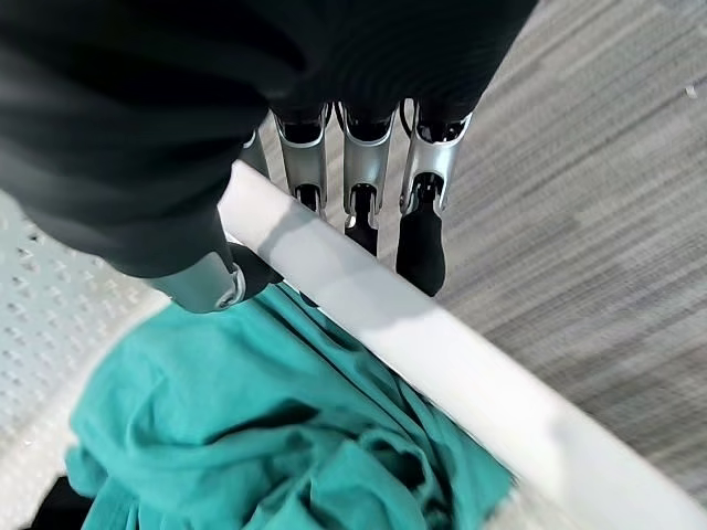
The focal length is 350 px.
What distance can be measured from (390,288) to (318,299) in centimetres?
2.4

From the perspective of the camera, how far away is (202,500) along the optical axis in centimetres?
13.8

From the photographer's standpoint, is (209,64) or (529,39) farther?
(529,39)

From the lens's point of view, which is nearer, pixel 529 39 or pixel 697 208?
pixel 697 208

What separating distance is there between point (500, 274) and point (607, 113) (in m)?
0.370

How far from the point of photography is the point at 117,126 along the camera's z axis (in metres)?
0.045

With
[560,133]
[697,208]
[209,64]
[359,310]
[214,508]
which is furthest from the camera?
[560,133]

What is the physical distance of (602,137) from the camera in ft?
2.189

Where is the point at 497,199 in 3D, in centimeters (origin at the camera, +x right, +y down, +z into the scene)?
(32.8, -16.5, 71.1)

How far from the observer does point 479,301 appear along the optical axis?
68.4 centimetres

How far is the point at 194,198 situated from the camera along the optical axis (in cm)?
6.5

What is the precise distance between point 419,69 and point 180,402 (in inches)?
5.96

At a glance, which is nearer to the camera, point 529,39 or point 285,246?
point 285,246

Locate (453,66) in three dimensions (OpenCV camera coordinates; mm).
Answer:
(23, -42, 69)

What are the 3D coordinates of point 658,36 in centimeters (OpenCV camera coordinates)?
(62.8, -47.3, 65.9)

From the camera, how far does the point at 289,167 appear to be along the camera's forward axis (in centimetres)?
13.3

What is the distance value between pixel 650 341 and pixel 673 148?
1.167 ft

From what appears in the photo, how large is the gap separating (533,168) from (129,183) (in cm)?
80.1

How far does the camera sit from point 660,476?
0.297ft

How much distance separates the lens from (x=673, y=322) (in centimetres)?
55.7

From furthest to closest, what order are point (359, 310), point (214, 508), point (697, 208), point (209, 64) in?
1. point (697, 208)
2. point (214, 508)
3. point (359, 310)
4. point (209, 64)

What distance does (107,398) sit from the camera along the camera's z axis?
164mm

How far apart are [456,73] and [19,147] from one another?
7.6 cm
